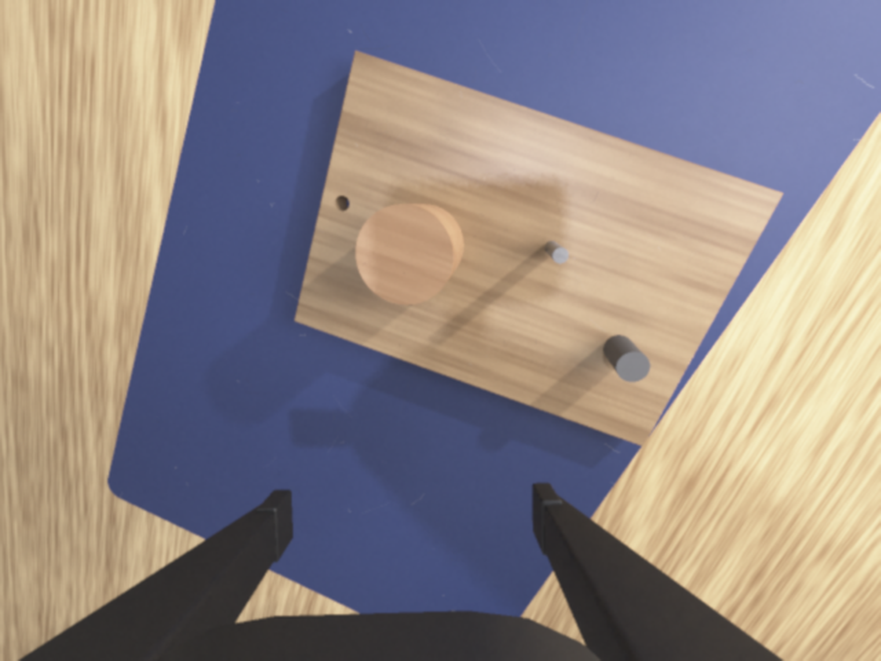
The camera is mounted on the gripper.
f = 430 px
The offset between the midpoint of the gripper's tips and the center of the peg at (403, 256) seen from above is 3.2 inches.
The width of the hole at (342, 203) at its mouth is 0.3 inches.
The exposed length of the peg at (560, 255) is 1.3 inches.
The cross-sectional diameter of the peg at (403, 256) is 1.4 inches.
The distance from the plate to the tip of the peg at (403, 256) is 1.7 inches.
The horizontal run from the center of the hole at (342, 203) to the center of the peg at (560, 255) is 3.8 inches.
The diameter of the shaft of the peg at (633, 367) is 0.5 inches.
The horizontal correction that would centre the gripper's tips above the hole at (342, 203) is 4.3 inches.
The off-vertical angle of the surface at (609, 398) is 90 deg.
